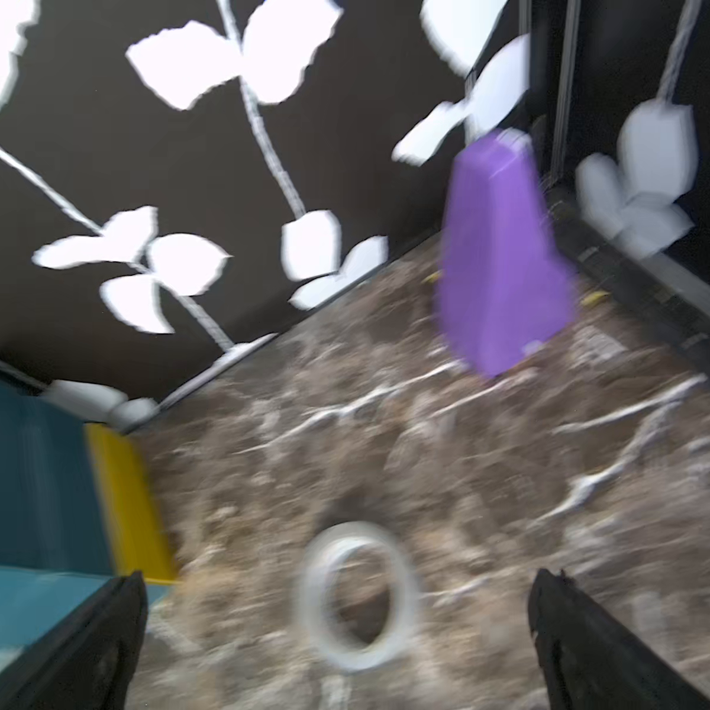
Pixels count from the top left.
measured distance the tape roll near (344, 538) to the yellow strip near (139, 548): 22.8 cm
